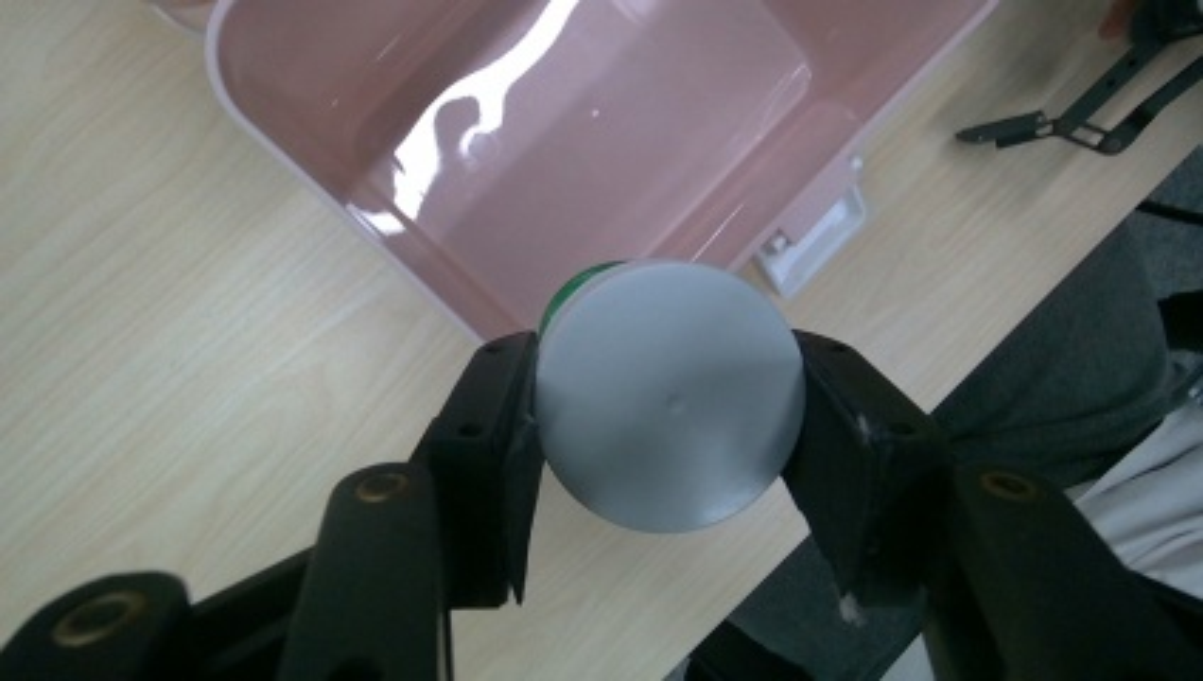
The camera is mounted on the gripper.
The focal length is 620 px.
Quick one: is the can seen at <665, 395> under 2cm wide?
Nope
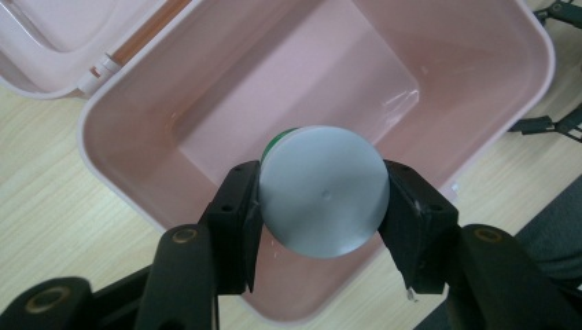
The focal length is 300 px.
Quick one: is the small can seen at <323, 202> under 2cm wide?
Nope
